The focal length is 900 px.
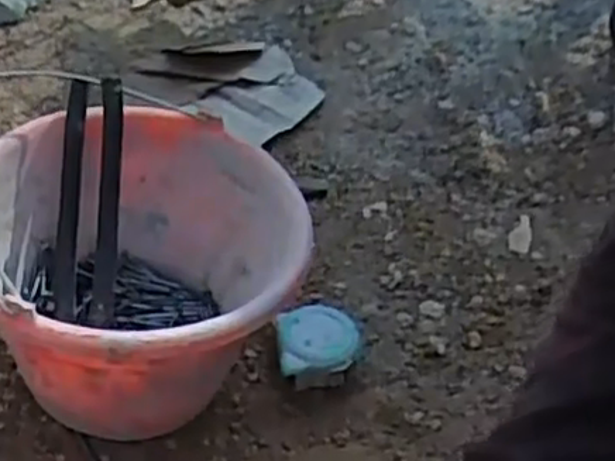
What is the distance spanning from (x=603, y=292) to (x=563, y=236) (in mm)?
501

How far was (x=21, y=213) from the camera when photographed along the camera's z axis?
2.170 feet

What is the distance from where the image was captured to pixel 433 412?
2.349 ft

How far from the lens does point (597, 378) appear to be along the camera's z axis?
0.388 metres

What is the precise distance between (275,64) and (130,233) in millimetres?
339

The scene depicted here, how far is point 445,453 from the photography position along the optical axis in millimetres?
683

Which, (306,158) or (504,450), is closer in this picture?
(504,450)

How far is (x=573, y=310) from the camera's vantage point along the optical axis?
41.0 cm

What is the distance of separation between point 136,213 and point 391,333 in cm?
23.1

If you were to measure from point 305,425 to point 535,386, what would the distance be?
0.306 meters

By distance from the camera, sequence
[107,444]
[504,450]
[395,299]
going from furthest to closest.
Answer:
[395,299] → [107,444] → [504,450]

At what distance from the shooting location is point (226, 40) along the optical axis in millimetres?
1043

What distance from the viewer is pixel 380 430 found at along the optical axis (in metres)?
0.691

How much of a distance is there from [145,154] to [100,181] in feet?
0.144

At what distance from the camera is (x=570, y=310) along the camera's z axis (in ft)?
1.351

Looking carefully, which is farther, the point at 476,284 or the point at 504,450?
the point at 476,284

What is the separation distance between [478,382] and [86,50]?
23.24 inches

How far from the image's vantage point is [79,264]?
0.704 metres

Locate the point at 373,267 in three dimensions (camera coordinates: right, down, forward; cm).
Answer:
(5.4, 3.3, 81.8)

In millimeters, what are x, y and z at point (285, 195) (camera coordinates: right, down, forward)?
(-17, -24, 625)

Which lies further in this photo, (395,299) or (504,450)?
(395,299)

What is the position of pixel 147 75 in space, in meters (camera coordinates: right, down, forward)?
(-0.177, -0.171, 0.983)

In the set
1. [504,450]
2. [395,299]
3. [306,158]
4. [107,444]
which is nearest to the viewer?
[504,450]
